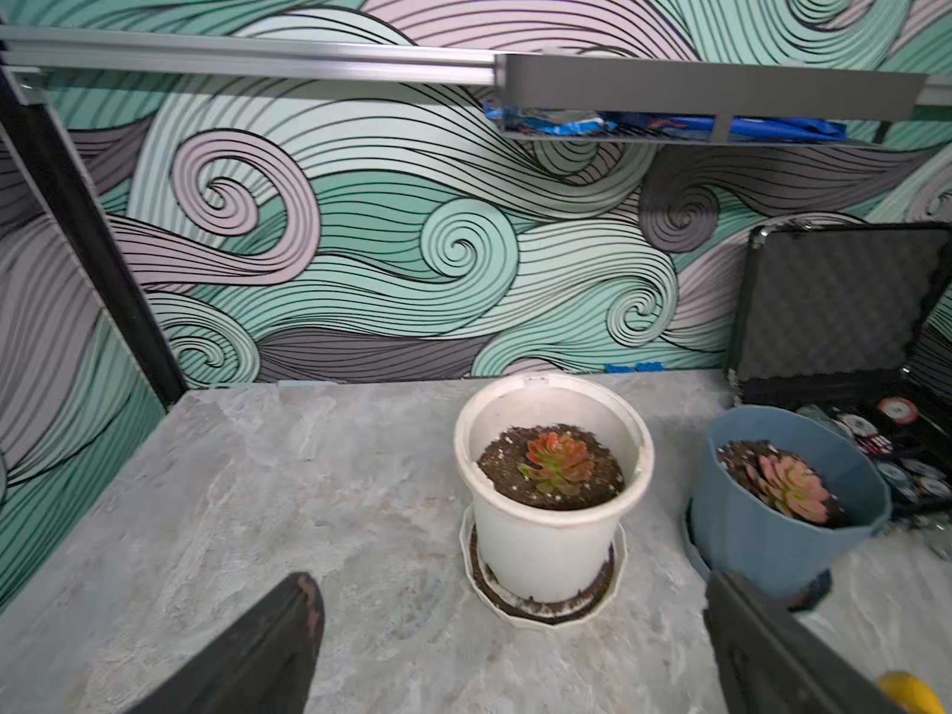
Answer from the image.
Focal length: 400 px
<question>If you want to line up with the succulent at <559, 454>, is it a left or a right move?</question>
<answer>Right.</answer>
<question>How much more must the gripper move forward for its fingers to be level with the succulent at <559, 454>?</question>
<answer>0.220 m.</answer>
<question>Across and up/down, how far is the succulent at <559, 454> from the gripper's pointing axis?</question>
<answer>Right by 0.040 m; down by 0.140 m.</answer>
